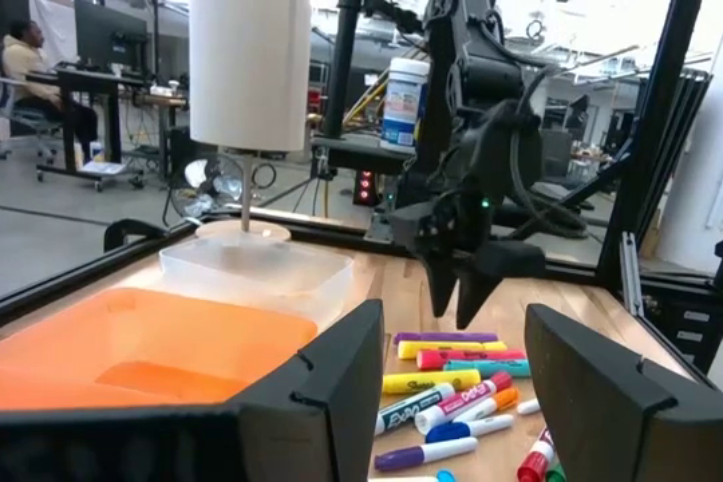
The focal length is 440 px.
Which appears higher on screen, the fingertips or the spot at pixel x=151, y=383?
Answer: The fingertips
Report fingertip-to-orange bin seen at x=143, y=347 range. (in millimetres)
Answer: 381 mm
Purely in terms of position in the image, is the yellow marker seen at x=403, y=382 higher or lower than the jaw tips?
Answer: Lower
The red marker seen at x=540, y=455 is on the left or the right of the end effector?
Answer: Right
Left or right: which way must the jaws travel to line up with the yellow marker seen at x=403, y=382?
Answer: Left
